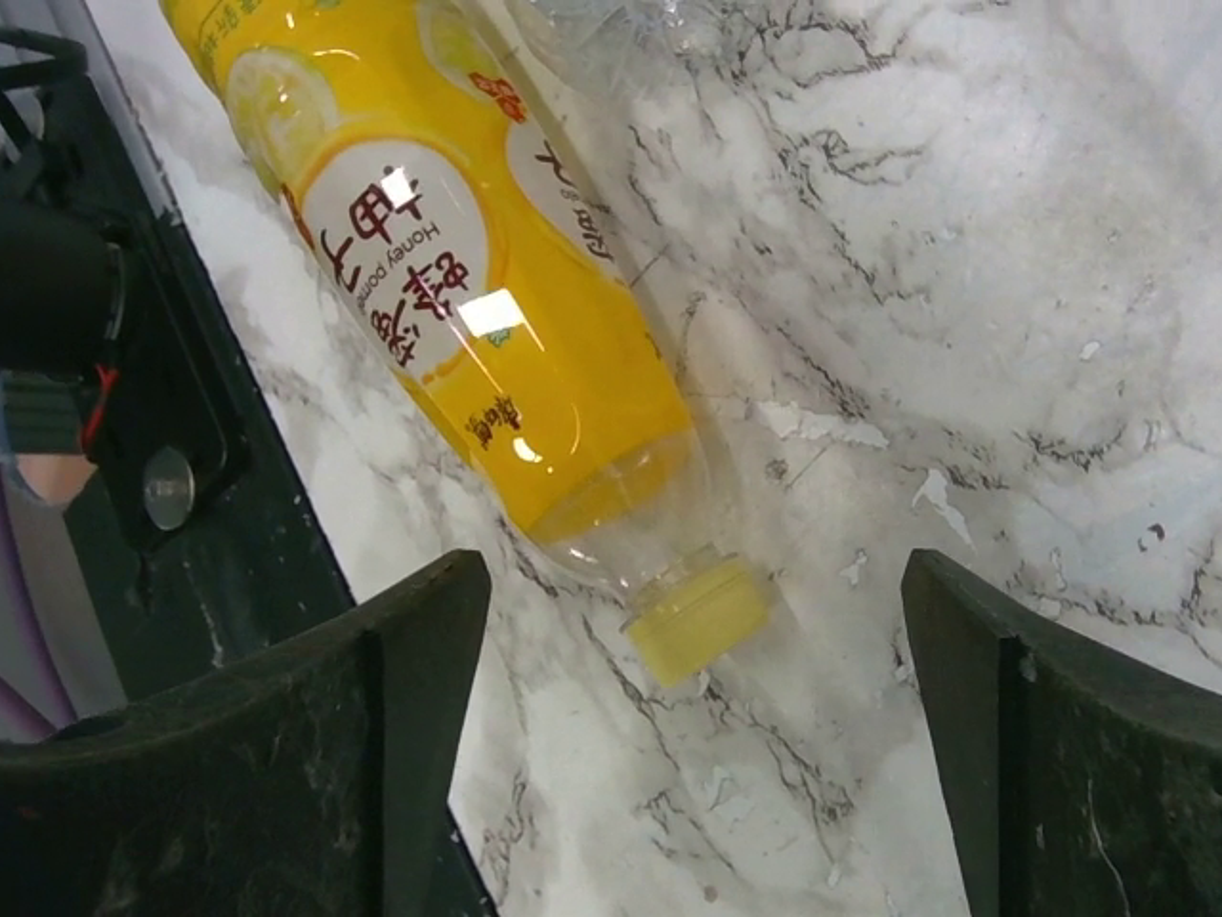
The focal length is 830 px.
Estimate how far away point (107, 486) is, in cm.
31.8
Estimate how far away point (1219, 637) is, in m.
0.162
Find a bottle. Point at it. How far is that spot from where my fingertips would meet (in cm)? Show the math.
Where the fingertips would meet: pixel (689, 566), depth ≈ 14.9 cm
Bottle: pixel (398, 148), depth ≈ 17.8 cm
Forward = object depth - fingertip depth = 17.8 - 14.9 = 2.9 cm
Right of the fingertips ≈ -6.5 cm
Down from the fingertips ≈ -8.7 cm
Distance = sqrt(forward^2 + right^2 + down^2) = sqrt(2.9^2 + (-6.5)^2 + (-8.7)^2) = 11.2 cm
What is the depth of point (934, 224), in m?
0.187
